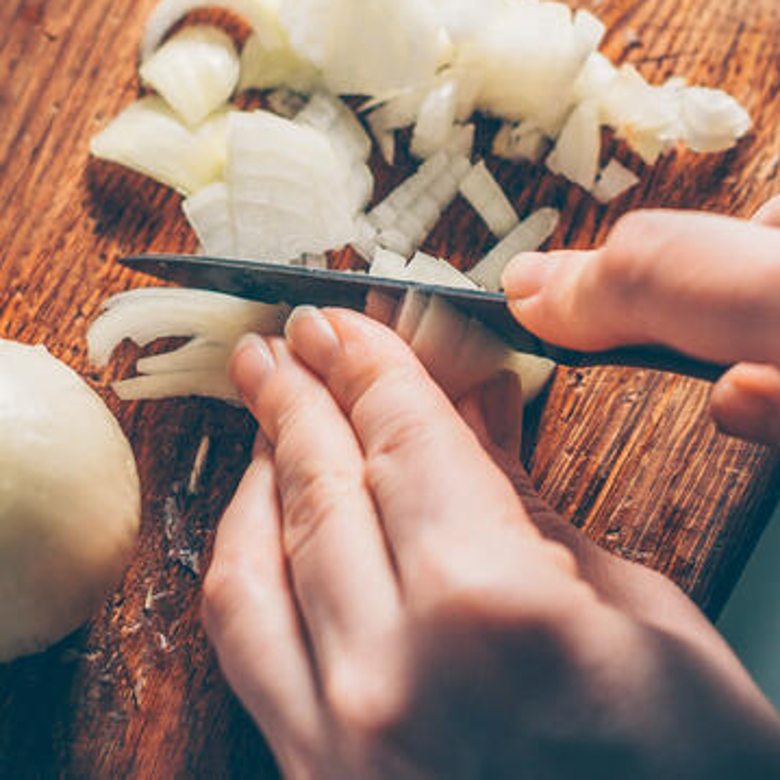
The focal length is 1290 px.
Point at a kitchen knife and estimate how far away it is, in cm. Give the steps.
Pixel: (366, 285)
Endpoints: (118, 259), (722, 368)
Apparent size = √((722 - 118)² + (368 - 259)²) = 614 px
True size ≈ 13.0 cm
Distance = focal length · true size / apparent size = 1290 · 13.0 / 614 = 27.3 cm
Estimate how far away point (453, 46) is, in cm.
30.9
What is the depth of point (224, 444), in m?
0.294
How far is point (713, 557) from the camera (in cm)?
29.4
